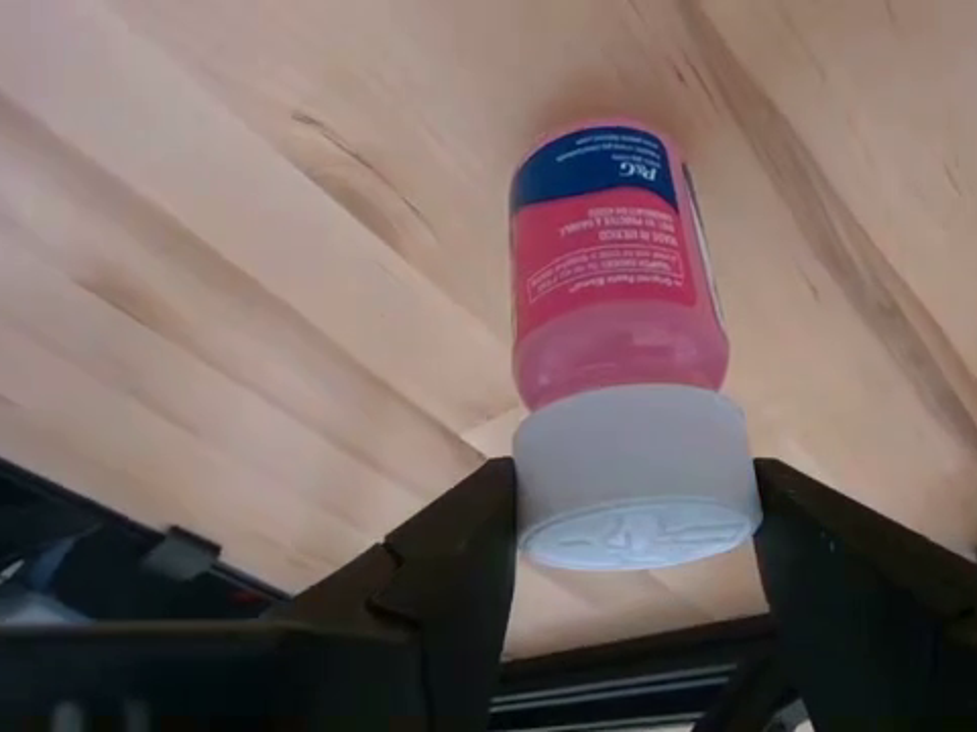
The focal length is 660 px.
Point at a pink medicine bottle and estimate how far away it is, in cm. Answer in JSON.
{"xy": [631, 454], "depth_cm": 8.9}
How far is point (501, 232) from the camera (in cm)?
15.5
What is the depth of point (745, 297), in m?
0.16
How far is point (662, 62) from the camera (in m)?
0.12
